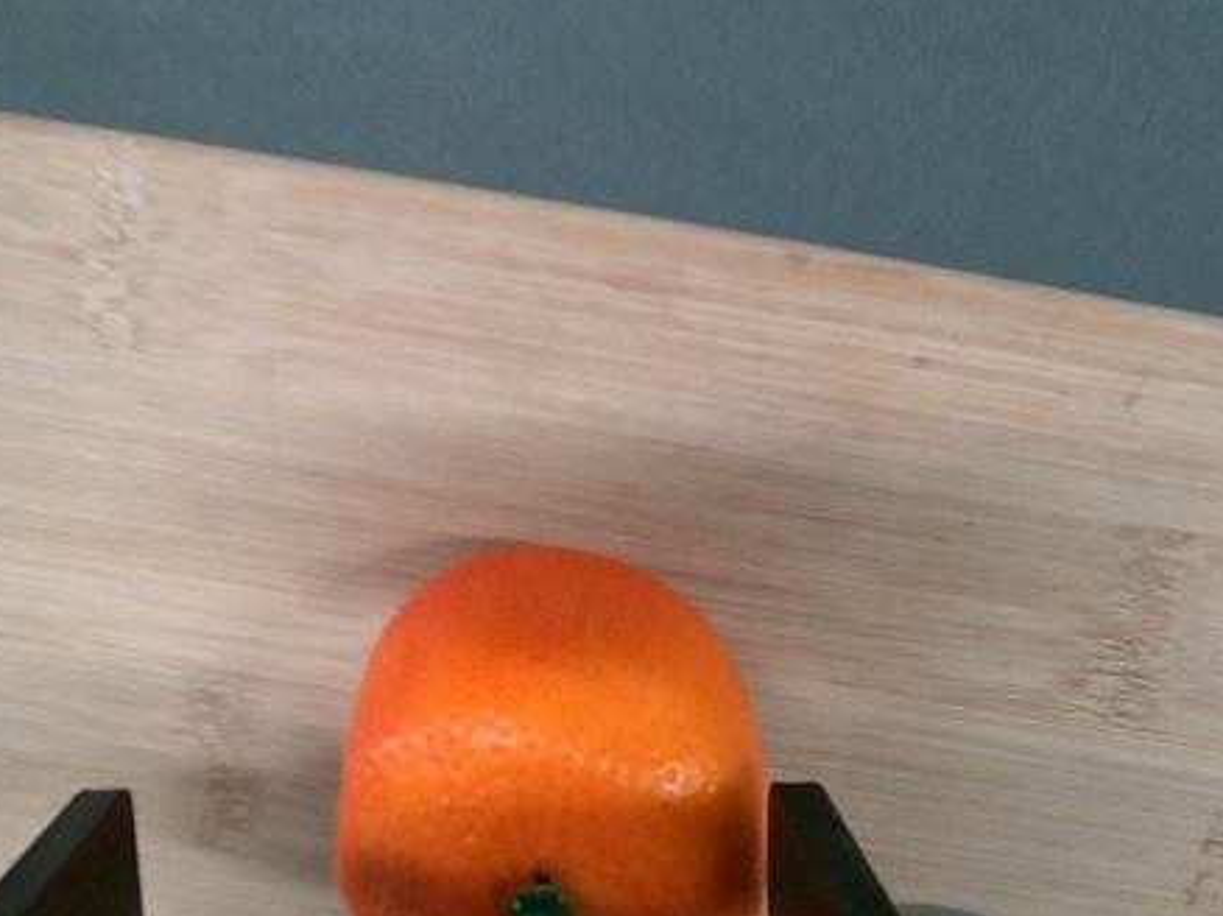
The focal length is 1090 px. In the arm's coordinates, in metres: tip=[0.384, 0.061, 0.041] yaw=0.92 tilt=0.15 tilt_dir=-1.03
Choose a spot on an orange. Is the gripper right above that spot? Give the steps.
Orange: pixel (551, 814)
Spot straight below the gripper: (457, 856)
Error right in the image ≈ 0.015 m
Error up in the image ≈ 0.019 m
Image right, in the arm's axes = (cos(yaw), sin(yaw)) = (cos(0.92), sin(0.92)) = (0.606, 0.796)
Image up, in the arm's axes = (-sin(yaw), cos(yaw)) = (-0.796, 0.606)
Move = error right * image right + error up * image up = 0.015 * (0.606, 0.796) + 0.019 * (-0.796, 0.606) = (-0.006, 0.023) m
Goal = tip + move = (0.384, 0.061) + (-0.006, 0.023) = (0.378, 0.084) m
Distance to move = sqrt((-0.006)^2 + 0.023^2) = 0.024 m
Lined up (within 0.02 m)? 0.024 >= 0.02, so no
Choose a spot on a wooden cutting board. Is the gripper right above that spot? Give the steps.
Wooden cutting board: pixel (54, 448)
Spot straight below the gripper: (457, 856)
Error right in the image ≈ -0.073 m
Error up in the image ≈ 0.056 m
Image right, in the arm's axes = (cos(yaw), sin(yaw)) = (cos(0.92), sin(0.92)) = (0.606, 0.796)
Image up, in the arm's axes = (-sin(yaw), cos(yaw)) = (-0.796, 0.606)
Move = error right * image right + error up * image up = -0.073 * (0.606, 0.796) + 0.056 * (-0.796, 0.606) = (-0.089, -0.024) m
Goal = tip + move = (0.384, 0.061) + (-0.089, -0.024) = (0.295, 0.037) m
Distance to move = sqrt((-0.089)^2 + (-0.024)^2) = 0.092 m
Lined up (within 0.02 m)? 0.092 >= 0.02, so no
